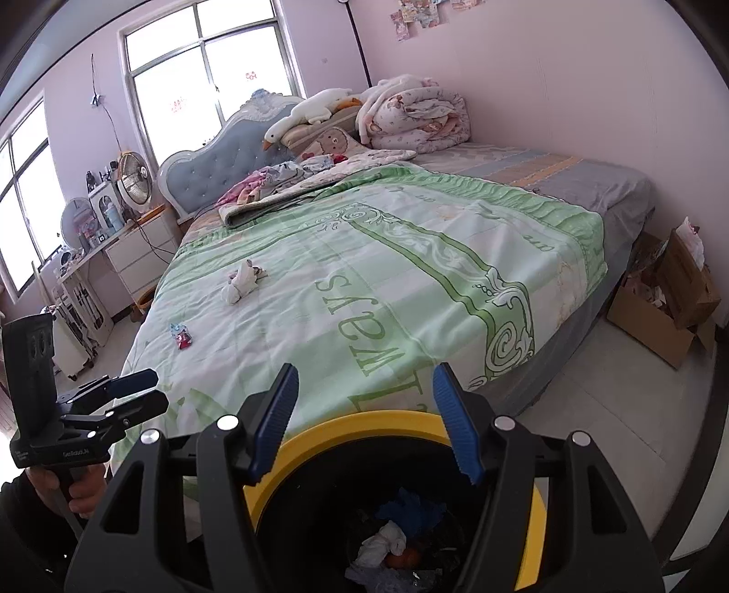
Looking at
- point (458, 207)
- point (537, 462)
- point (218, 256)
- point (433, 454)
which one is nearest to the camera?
point (537, 462)

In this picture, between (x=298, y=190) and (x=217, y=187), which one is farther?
(x=217, y=187)

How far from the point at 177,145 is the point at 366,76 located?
6.099 ft

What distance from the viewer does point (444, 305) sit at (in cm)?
36.4

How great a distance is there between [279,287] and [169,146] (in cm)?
239.0

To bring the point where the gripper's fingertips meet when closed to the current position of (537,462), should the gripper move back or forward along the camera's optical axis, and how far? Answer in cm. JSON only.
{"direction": "back", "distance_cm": 6.8}

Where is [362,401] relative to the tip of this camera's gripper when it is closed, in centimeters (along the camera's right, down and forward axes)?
(-0.5, 7.1, 14.4)

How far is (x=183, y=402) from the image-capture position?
0.976 ft

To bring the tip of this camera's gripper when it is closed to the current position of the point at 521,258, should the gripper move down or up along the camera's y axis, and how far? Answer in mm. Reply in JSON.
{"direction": "up", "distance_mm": 99}

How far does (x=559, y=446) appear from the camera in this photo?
0.215 feet

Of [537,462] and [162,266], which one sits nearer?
[537,462]

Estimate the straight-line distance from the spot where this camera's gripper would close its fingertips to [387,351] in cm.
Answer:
20.1

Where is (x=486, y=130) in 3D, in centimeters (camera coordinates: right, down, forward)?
(75.6, -103.9, 141.9)

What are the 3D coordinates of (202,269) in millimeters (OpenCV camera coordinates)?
(-453, -75, 679)

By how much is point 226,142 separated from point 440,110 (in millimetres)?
1614

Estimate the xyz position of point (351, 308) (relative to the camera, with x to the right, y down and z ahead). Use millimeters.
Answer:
(-20, 16, 390)

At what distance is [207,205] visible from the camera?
1889 millimetres

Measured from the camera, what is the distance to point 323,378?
1.025 ft

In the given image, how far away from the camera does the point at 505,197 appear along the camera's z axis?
0.610 meters

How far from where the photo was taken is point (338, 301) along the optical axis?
1.338ft

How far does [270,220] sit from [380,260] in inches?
23.50

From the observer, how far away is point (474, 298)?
35.9cm

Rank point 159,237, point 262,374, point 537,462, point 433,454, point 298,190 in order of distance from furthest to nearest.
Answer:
point 159,237 > point 298,190 > point 262,374 > point 433,454 > point 537,462

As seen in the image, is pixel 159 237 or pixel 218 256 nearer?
pixel 218 256

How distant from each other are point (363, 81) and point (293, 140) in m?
1.206

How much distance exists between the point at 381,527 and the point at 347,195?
35.98 inches

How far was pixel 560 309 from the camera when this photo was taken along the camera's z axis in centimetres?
37.7
